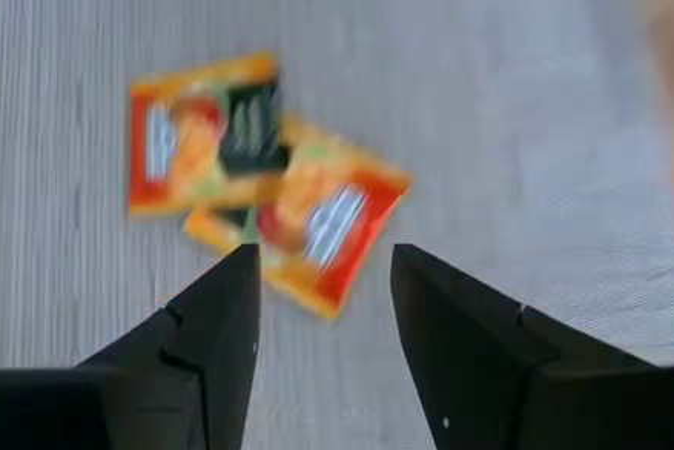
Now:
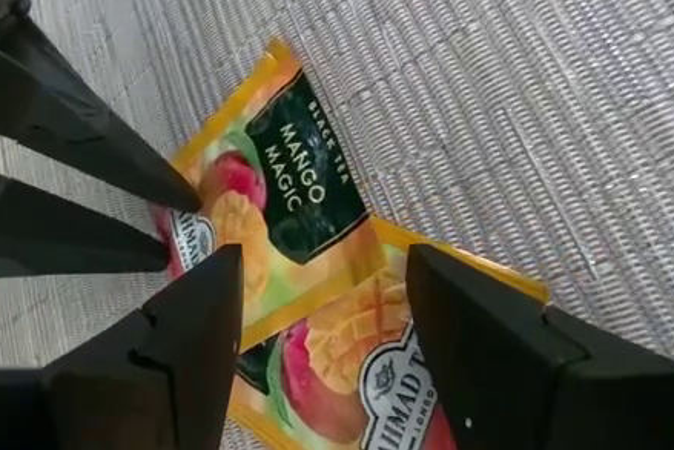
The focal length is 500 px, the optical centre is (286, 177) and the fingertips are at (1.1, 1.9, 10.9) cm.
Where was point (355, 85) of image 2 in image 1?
[305, 82]
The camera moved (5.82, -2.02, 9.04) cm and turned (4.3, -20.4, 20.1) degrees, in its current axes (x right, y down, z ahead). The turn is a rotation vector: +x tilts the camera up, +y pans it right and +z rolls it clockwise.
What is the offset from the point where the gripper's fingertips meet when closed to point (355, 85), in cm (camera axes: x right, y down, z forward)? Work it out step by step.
Same point in image 1: (305, 82)
Lens distortion: small
With the camera's turn undone = (305, 82) rotated by (-4.3, 20.4, -20.1) degrees = (458, 82)
Disparity in x = 458 − 355 = 103 px
Pixels from centre = 458 − 286 = 172 px
Depth = (focal length × move right − pixels from centre × move ahead) ÷ disparity = (500 × 5.82 − 172 × 9.04) ÷ 103 = (2910 − 1554.88) ÷ 103 = 1355.12 ÷ 103 = 13.2 cm
Right of the camera = (x − centre x) × depth ÷ focal length = (355 − 286) × 13.2 ÷ 500 = 1.8 cm
Down from the camera = (y − centre y) × depth ÷ focal length = (85 − 177) × 13.2 ÷ 500 = -2.4 cm
From the fingertips = (right, down, depth) − fingertips = (1.8, -2.4, 13.2) − (1.1, 1.9, 10.9) = (0.7, -4.3, 2.3) cm
Between the fingers? no
